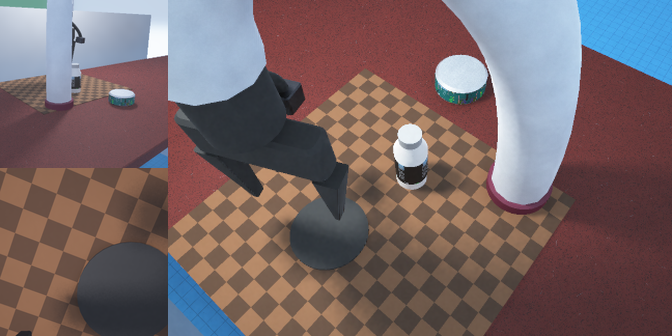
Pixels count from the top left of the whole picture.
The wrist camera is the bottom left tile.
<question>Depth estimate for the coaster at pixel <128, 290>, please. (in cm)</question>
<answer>16.9 cm</answer>
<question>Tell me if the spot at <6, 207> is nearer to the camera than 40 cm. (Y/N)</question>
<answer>Y</answer>
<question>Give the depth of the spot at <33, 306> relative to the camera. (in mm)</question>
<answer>177 mm</answer>
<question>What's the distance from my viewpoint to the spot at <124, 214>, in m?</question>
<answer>0.162 m</answer>
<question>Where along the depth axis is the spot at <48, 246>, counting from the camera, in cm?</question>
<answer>16.7 cm</answer>
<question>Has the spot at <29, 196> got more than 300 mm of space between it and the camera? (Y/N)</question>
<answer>N</answer>
